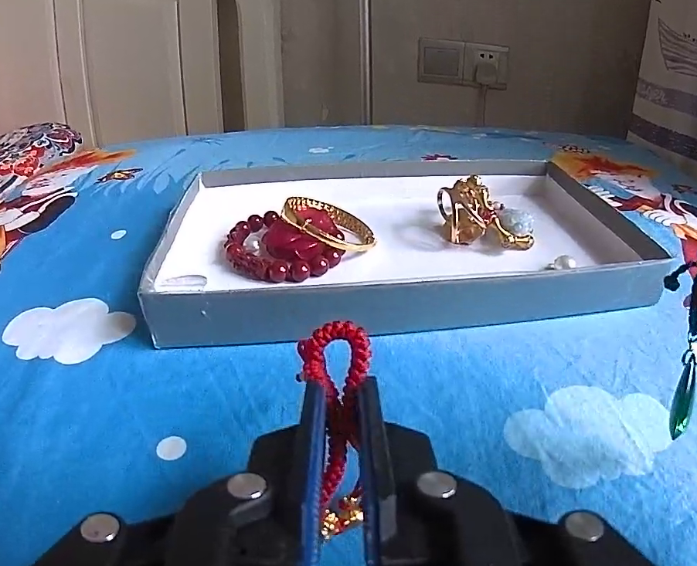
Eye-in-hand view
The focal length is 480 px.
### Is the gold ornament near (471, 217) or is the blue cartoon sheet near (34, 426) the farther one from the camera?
I'd go with the gold ornament.

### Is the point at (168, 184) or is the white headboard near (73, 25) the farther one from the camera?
I'd go with the white headboard near (73, 25).

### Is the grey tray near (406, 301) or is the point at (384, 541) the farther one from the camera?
I'd go with the grey tray near (406, 301).

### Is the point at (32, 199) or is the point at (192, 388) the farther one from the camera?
I'd go with the point at (32, 199).

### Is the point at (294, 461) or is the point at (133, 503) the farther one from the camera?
I'd go with the point at (133, 503).

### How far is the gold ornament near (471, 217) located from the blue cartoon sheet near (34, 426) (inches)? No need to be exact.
The distance is about 11 inches.

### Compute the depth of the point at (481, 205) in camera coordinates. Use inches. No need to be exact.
Around 12 inches.

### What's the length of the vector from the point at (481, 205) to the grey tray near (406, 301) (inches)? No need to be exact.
Approximately 4 inches.

